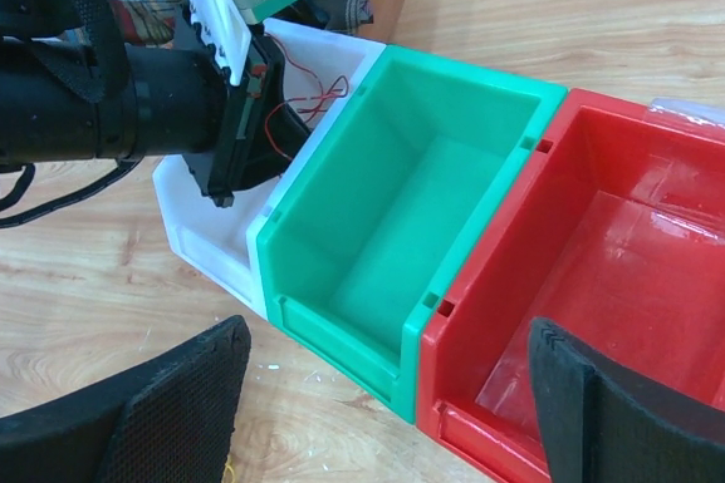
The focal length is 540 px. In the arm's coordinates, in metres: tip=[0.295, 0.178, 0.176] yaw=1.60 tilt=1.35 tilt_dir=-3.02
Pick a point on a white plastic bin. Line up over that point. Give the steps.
White plastic bin: at (214, 232)
Going straight down, the gripper lands at: (516, 422)
Error right in the image ≈ -0.209 m
Error up in the image ≈ 0.149 m
Image right, in the arm's axes = (cos(yaw), sin(yaw)) = (cos(1.60), sin(1.60)) = (-0.029, 1.000)
Image up, in the arm's axes = (-sin(yaw), cos(yaw)) = (-1.000, -0.029)
Move = error right · image right + error up · image up = -0.209 · (-0.029, 1.000) + 0.149 · (-1.000, -0.029) = (-0.143, -0.213) m
Goal = tip + move = (0.295, 0.178) + (-0.143, -0.213) = (0.152, -0.035) m
Distance to move = √((-0.143)² + (-0.213)²) = 0.257 m
Lined up before the move (within 0.02 m)? 0.257 ≥ 0.02, so no
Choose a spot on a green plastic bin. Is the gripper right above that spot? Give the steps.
Green plastic bin: at (381, 217)
Going straight down, the gripper lands at: (516, 422)
Error right in the image ≈ -0.082 m
Error up in the image ≈ 0.143 m
Image right, in the arm's axes = (cos(yaw), sin(yaw)) = (cos(1.60), sin(1.60)) = (-0.029, 1.000)
Image up, in the arm's axes = (-sin(yaw), cos(yaw)) = (-1.000, -0.029)
Move = error right · image right + error up · image up = -0.082 · (-0.029, 1.000) + 0.143 · (-1.000, -0.029) = (-0.141, -0.086) m
Goal = tip + move = (0.295, 0.178) + (-0.141, -0.086) = (0.154, 0.092) m
Distance to move = √((-0.141)² + (-0.086)²) = 0.165 m
Lined up (within 0.02 m)? 0.165 ≥ 0.02, so no
